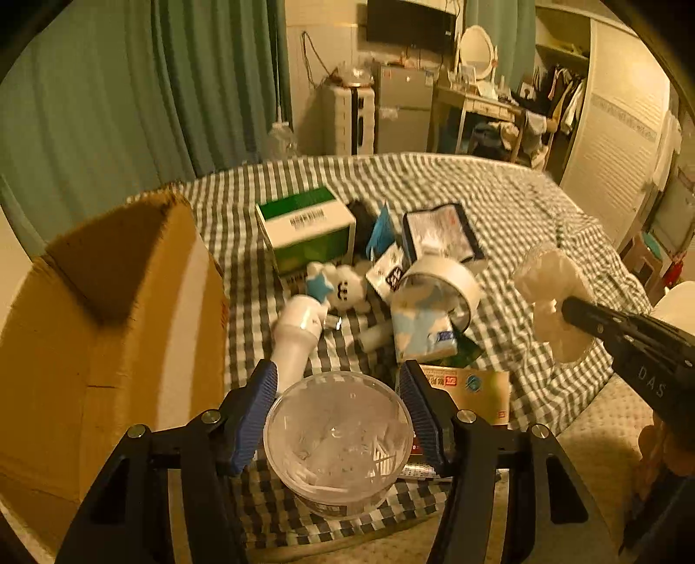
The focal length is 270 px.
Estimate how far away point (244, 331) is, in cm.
26.6
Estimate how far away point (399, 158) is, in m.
0.475
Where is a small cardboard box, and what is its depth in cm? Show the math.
Location: (309, 226)
Edges: (266, 244), (355, 219)
Apparent size = sqrt((355 - 266)**2 + (244 - 219)**2) = 92 px
True size ~ 9.2 cm
Distance = focal length * true size / apparent size = 270 * 9.2 / 92 = 27.0 cm
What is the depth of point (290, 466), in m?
0.099
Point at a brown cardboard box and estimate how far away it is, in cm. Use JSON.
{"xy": [114, 336], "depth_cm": 25.0}
